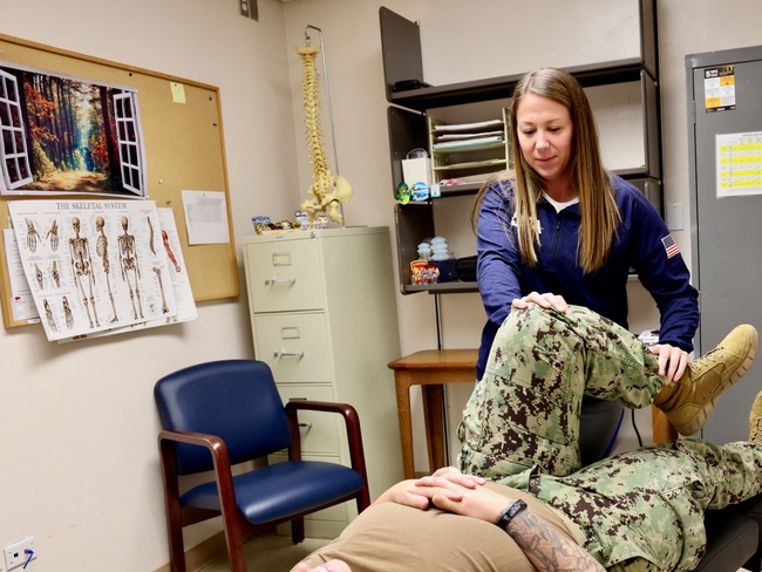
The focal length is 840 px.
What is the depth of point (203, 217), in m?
3.281
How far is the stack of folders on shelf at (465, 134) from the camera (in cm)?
336.3
